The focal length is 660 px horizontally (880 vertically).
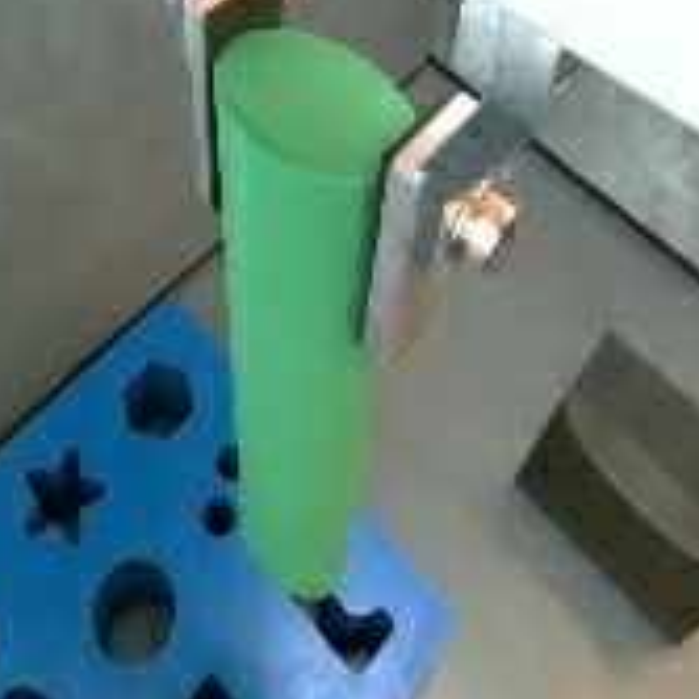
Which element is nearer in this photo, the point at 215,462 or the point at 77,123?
the point at 215,462

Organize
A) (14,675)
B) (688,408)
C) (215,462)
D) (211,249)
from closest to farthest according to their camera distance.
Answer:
1. (14,675)
2. (215,462)
3. (688,408)
4. (211,249)

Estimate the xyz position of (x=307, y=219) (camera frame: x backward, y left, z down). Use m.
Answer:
(-0.129, 0.008, -0.019)

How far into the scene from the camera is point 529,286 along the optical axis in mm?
540

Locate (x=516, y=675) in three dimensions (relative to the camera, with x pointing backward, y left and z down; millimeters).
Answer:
(-394, -97, 144)

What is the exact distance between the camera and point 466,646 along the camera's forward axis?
0.397 metres

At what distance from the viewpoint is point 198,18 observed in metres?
0.135

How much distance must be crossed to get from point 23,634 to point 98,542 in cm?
5.0

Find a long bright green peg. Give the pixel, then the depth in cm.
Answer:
(290, 362), 15.6 cm

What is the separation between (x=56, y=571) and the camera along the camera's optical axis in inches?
12.72

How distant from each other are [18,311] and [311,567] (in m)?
0.276

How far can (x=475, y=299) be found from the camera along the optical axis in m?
0.525

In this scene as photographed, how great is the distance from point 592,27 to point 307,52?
0.083 meters

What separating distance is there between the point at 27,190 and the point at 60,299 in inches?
2.23

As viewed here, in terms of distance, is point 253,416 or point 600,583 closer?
point 253,416

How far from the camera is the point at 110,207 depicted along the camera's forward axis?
440 mm

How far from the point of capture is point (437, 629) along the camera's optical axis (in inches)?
13.63

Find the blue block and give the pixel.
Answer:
(43, 655)

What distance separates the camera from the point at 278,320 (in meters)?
0.148
